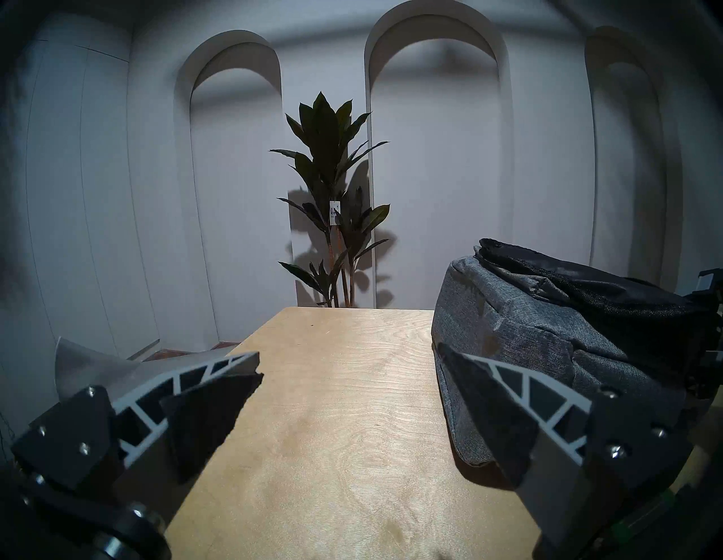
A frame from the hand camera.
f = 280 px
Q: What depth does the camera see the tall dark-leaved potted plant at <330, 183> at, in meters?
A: 1.41
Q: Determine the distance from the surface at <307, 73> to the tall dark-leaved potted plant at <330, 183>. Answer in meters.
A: 0.68
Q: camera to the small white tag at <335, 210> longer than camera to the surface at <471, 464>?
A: yep
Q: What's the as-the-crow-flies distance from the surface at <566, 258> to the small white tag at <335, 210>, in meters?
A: 1.35
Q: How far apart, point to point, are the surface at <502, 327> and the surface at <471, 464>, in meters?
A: 0.13
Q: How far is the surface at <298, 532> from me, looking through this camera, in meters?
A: 0.19
